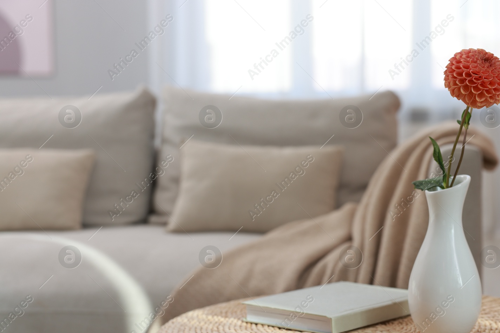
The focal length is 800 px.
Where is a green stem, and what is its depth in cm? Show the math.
Position in the image: (455, 147)
Endpoints: (445, 187), (467, 105)
Span in the image = √((467 − 445)² + (187 − 105)²) = 85 px
Physical span ≈ 11.3 cm
Depth = focal length × physical span / span in the image = 800 × 11.3 / 85 = 106.4 cm
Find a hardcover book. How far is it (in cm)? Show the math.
Position in the image: (329, 307)
Endpoints: (247, 312), (407, 302)
Span in the image = √((407 − 247)² + (312 − 302)²) = 160 px
Physical span ≈ 22.9 cm
Depth = focal length × physical span / span in the image = 800 × 22.9 / 160 = 114.5 cm
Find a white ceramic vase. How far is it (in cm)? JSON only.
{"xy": [445, 270], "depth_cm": 105.3}
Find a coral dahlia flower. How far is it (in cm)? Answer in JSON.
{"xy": [477, 78], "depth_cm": 100.6}
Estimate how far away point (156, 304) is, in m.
1.578
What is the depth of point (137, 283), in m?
1.595
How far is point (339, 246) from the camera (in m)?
1.660
